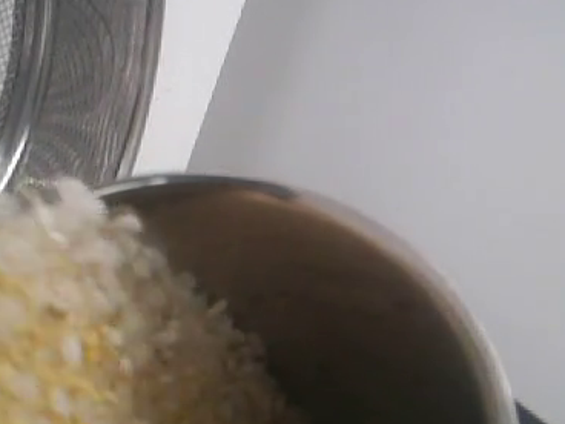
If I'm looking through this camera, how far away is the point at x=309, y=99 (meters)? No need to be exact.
0.90m
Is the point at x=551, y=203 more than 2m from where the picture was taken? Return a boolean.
false
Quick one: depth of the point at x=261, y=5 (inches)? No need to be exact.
36in
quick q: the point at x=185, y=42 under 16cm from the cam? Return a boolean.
false
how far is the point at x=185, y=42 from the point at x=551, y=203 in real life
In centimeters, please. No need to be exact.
56cm
